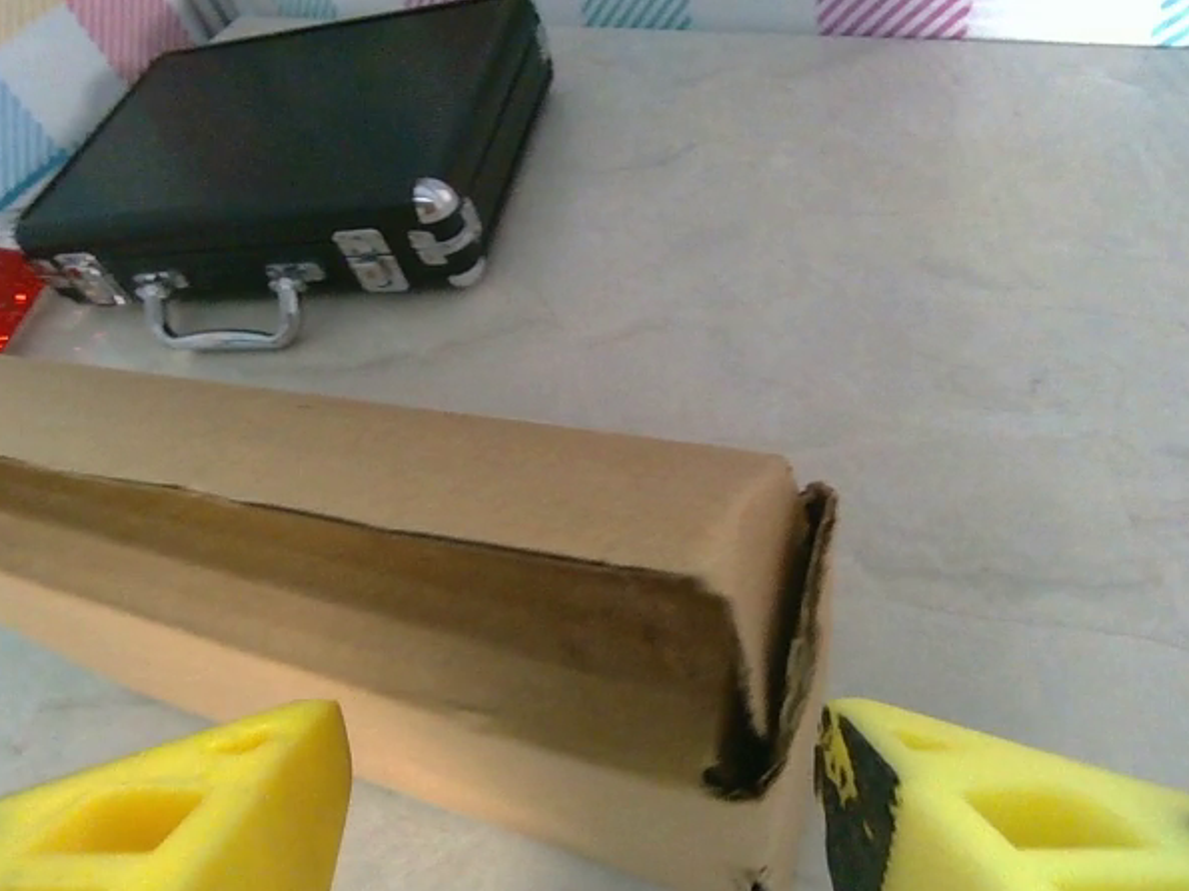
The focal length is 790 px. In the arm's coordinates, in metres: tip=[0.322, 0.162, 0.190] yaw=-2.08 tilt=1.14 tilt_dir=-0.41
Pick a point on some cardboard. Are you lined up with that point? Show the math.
Cardboard: at (562, 628)
Spot straight below the gripper: below the image
Offset right in the image ≈ -0.003 m
Offset up in the image ≈ 0.016 m
Image right, in the arm's axes = (cos(yaw), sin(yaw)) = (cos(-2.08), sin(-2.08)) = (-0.487, -0.873)
Image up, in the arm's axes = (-sin(yaw), cos(yaw)) = (0.873, -0.487)
Move = offset right · image right + offset up · image up = -0.003 · (-0.487, -0.873) + 0.016 · (0.873, -0.487) = (0.015, -0.005) m
Target = tip + move = (0.322, 0.162) + (0.015, -0.005) = (0.337, 0.157) m
Distance to move = √(0.015² + (-0.005)²) = 0.016 m
Lined up (within 0.02 m)? 0.016 < 0.02, so yes
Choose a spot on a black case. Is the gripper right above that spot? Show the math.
Black case: at (340, 154)
Spot straight below the gripper: below the image
Offset right in the image ≈ -0.148 m
Offset up in the image ≈ 0.347 m
Image right, in the arm's axes = (cos(yaw), sin(yaw)) = (cos(-2.08), sin(-2.08)) = (-0.487, -0.873)
Image up, in the arm's axes = (-sin(yaw), cos(yaw)) = (0.873, -0.487)
Move = offset right · image right + offset up · image up = -0.148 · (-0.487, -0.873) + 0.347 · (0.873, -0.487) = (0.375, -0.040) m
Target = tip + move = (0.322, 0.162) + (0.375, -0.040) = (0.697, 0.122) m
Distance to move = √(0.375² + (-0.040)²) = 0.377 m
Lined up (within 0.02 m)? 0.377 ≥ 0.02, so no
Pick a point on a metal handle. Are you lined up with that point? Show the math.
Metal handle: at (158, 288)
Spot straight below the gripper: below the image
Offset right in the image ≈ -0.275 m
Offset up in the image ≈ 0.321 m
Image right, in the arm's axes = (cos(yaw), sin(yaw)) = (cos(-2.08), sin(-2.08)) = (-0.487, -0.873)
Image up, in the arm's axes = (-sin(yaw), cos(yaw)) = (0.873, -0.487)
Move = offset right · image right + offset up · image up = -0.275 · (-0.487, -0.873) + 0.321 · (0.873, -0.487) = (0.414, 0.084) m
Target = tip + move = (0.322, 0.162) + (0.414, 0.084) = (0.736, 0.246) m
Distance to move = √(0.414² + 0.084²) = 0.422 m
Lined up (within 0.02 m)? 0.422 ≥ 0.02, so no
